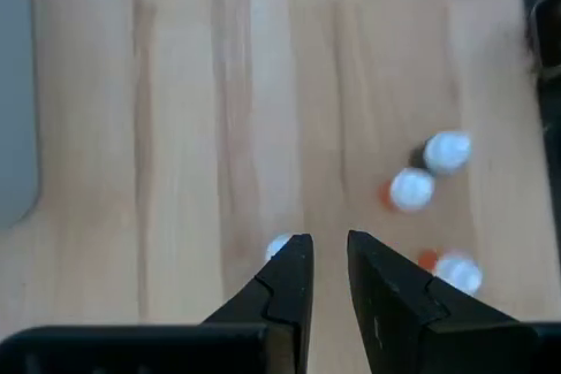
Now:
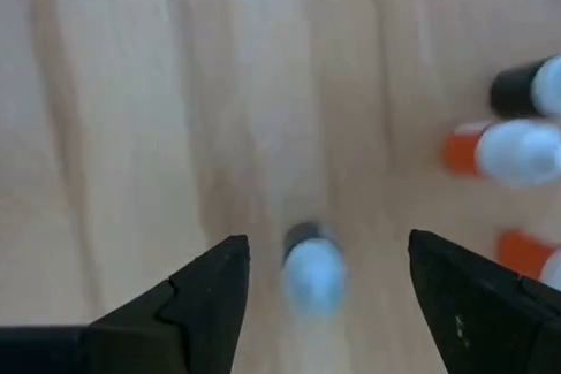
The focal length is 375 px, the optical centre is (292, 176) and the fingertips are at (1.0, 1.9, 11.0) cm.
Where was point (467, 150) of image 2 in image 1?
[387, 190]
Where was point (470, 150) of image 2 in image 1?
[387, 190]
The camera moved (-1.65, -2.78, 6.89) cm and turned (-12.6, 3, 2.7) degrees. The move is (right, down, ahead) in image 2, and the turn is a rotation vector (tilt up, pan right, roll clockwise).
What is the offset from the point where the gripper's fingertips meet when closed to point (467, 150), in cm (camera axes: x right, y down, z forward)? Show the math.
Same point in image 1: (387, 190)
Lens distortion: small
Without the rotation = (387, 190) rotated by (12.6, -3, -2.7) degrees = (366, 103)
Parallax in x = 366 - 467 = -101 px
Pixels from centre = 366 - 292 = 74 px
Depth = (focal length × move right - pixels from centre × move ahead) / parallax = (375 × (-1.65) - 74 × 6.89) / (-101) = (-618.75 - 509.86) / (-101) = -1128.61 / (-101) = 11.2 cm
Right of the camera = (x - centre x) × depth / focal length = (467 - 292) × 11.2 / 375 = 5.2 cm
Down from the camera = (y - centre y) × depth / focal length = (150 - 176) × 11.2 / 375 = -0.8 cm
Offset = (right, down, depth) - fingertips = (5.2, -0.8, 11.2) - (1.0, 1.9, 11.0) = (4.2, -2.7, 0.2) cm
Between the fingers? no
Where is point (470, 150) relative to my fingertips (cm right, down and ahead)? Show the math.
Same point in image 1: (387, 190)
Lens distortion: small
Without the rotation = (387, 190) rotated by (12.6, -3, -2.7) degrees = (366, 103)
Parallax in x = 366 - 470 = -104 px
Pixels from centre = 366 - 292 = 74 px
Depth = (focal length × move right - pixels from centre × move ahead) / parallax = (375 × (-1.65) - 74 × 6.89) / (-104) = (-618.75 - 509.86) / (-104) = -1128.61 / (-104) = 10.9 cm
Right of the camera = (x - centre x) × depth / focal length = (470 - 292) × 10.9 / 375 = 5.2 cm
Down from the camera = (y - centre y) × depth / focal length = (150 - 176) × 10.9 / 375 = -0.8 cm
Offset = (right, down, depth) - fingertips = (5.2, -0.8, 10.9) - (1.0, 1.9, 11.0) = (4.2, -2.7, -0.1) cm
Between the fingers? no
